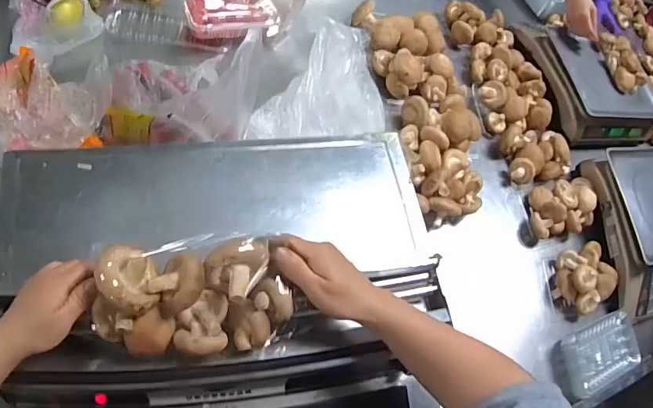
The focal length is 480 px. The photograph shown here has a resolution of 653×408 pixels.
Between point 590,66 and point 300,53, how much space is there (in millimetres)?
703

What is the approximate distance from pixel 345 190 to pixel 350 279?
0.15 m

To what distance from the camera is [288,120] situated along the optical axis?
76.2cm

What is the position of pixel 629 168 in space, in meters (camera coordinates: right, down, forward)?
(0.632, -0.053, 0.850)

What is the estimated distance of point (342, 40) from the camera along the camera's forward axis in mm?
818

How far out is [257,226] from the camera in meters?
0.51

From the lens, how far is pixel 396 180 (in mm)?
585

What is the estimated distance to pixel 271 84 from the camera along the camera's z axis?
85.5 cm

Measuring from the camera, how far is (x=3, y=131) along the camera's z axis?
57.8 centimetres

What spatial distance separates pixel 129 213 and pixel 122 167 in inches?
2.27

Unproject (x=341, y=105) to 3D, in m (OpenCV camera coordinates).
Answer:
(0.025, -0.164, 0.791)

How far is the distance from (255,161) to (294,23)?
0.43 meters

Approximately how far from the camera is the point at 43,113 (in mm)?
615

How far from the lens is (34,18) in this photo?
0.71m

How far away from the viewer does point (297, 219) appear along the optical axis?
0.52m

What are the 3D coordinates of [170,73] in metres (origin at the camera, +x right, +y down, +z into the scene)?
(-0.252, -0.210, 0.730)

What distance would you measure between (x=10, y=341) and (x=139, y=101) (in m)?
0.40
